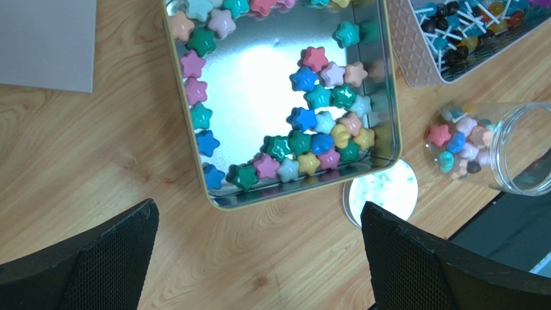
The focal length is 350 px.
Checking: how far is the spot at pixel (423, 149) from my camera right now?
[a] 40 centimeters [b] 381 centimeters [c] 85 centimeters [d] 180 centimeters
[a]
Camera distance of the spot at pixel (410, 114)?
[a] 8 centimeters [b] 39 centimeters [c] 18 centimeters [d] 84 centimeters
[b]
Which object has the greater depth, the spot at pixel (434, 267) or the spot at pixel (123, 191)?
[a] the spot at pixel (434, 267) [b] the spot at pixel (123, 191)
[b]
